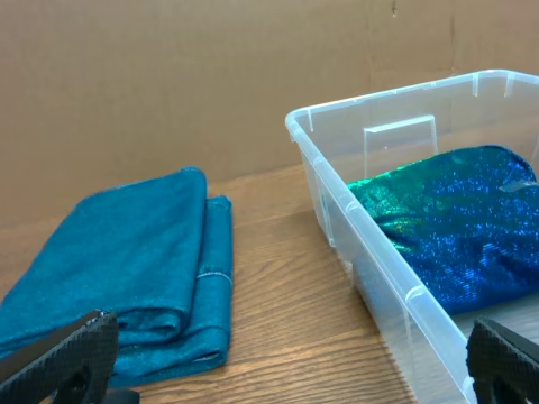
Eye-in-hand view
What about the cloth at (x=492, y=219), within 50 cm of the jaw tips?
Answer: yes
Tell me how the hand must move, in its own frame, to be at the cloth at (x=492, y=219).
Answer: 17.3 cm right / 7.8 cm down / 20.3 cm forward
